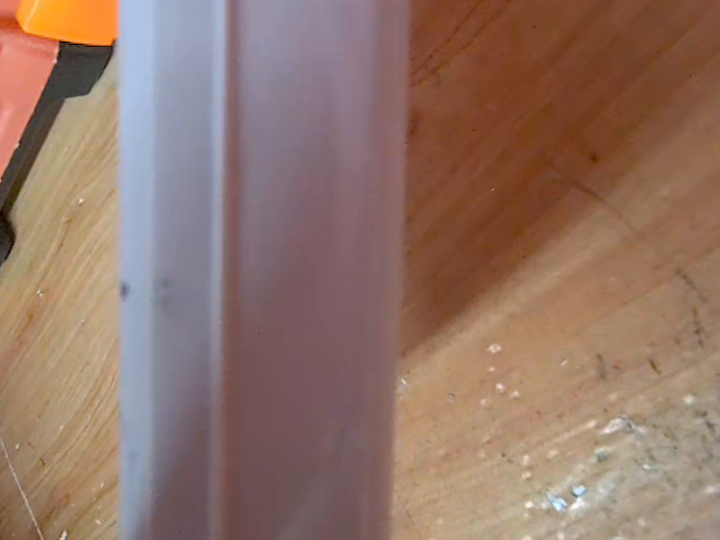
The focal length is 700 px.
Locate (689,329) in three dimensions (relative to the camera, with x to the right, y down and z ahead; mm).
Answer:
(67, 11, 161)

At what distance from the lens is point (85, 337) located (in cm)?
29.9

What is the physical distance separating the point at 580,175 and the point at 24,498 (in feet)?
1.037

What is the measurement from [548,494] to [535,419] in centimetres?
1.7

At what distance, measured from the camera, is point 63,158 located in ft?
0.970

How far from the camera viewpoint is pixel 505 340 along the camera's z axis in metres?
0.185

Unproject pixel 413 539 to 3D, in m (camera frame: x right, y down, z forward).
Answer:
(0.013, 0.070, 0.210)

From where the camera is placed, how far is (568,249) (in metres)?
0.173

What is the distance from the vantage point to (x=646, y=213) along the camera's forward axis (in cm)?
16.3

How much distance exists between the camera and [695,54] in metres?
0.153

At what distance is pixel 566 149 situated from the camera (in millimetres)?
170

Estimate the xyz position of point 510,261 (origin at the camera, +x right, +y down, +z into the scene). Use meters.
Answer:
(0.035, -0.003, 0.182)

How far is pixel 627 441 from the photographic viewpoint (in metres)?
0.172

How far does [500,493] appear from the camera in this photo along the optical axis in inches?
7.54
